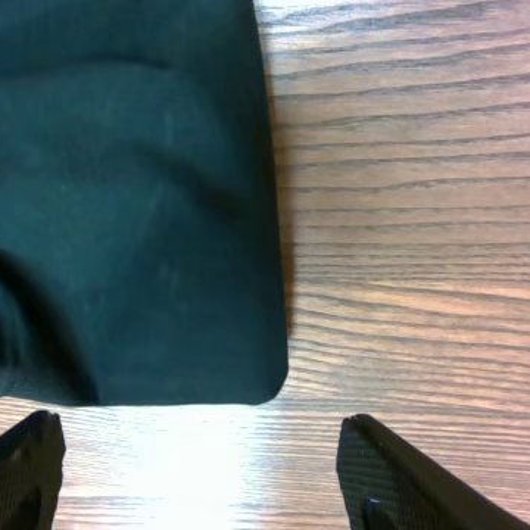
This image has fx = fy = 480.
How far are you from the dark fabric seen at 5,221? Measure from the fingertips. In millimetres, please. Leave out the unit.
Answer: 185
